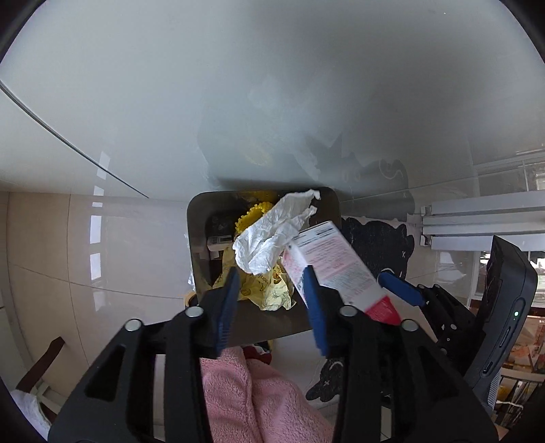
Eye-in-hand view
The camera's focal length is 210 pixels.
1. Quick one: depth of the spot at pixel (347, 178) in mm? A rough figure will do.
225 mm.
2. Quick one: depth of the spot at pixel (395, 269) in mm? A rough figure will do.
805 mm.
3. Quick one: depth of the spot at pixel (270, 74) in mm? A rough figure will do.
73 mm.
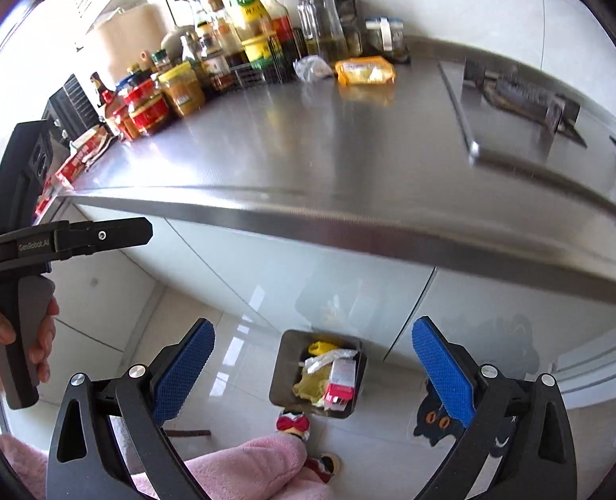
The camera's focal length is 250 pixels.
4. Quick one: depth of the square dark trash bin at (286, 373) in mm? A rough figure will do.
572 mm.
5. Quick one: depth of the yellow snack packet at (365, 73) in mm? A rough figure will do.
278 mm.
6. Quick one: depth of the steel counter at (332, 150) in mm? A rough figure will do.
207 mm.
